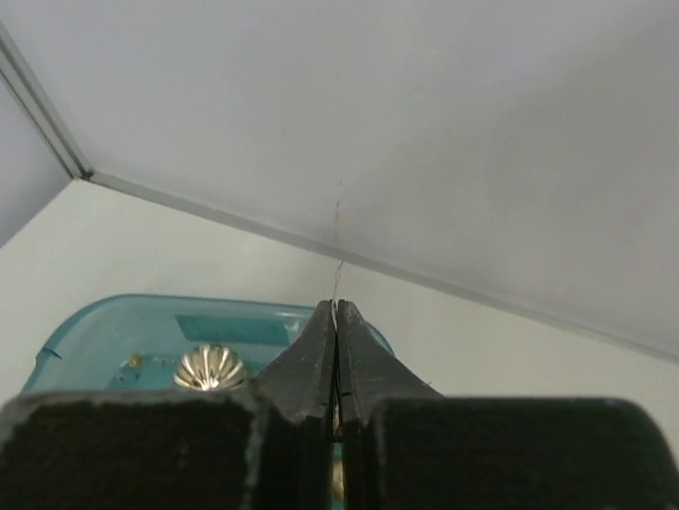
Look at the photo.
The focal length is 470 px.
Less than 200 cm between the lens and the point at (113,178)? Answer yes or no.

Yes

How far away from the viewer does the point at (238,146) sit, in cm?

57.7 cm

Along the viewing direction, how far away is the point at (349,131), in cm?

48.3 cm

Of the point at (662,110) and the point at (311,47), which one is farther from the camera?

The point at (311,47)

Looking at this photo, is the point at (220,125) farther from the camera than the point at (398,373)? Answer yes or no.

Yes

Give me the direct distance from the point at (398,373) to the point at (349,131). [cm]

42.3 cm

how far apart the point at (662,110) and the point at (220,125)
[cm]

44.2 cm

